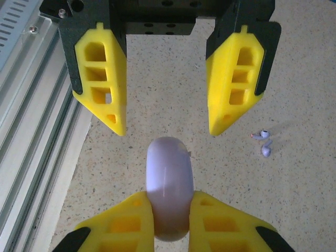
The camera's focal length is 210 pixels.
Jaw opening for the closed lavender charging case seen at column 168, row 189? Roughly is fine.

Best guess: 0.02 m.

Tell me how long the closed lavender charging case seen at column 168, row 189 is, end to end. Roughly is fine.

It comes to about 0.04 m.

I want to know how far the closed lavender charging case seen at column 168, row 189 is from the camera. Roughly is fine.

Close to 0.08 m.

